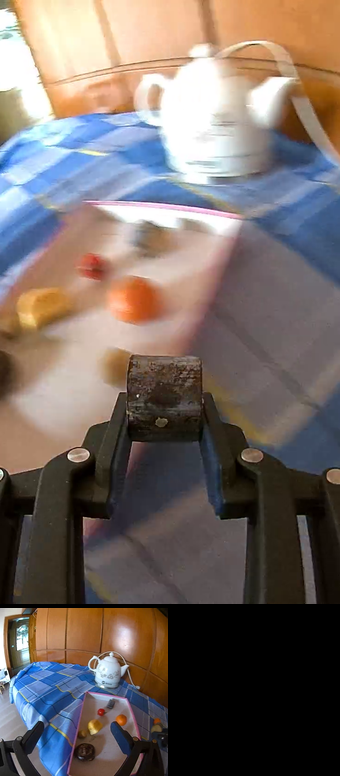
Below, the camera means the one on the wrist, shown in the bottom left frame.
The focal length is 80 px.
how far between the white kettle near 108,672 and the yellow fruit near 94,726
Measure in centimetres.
28.9 centimetres

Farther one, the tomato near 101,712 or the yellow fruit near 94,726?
the tomato

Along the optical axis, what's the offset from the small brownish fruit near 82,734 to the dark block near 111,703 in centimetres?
10.5 centimetres

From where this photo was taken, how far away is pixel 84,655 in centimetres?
66.3 centimetres

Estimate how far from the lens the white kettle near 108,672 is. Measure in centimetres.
38.9 centimetres

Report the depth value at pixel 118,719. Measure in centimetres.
22.3 centimetres

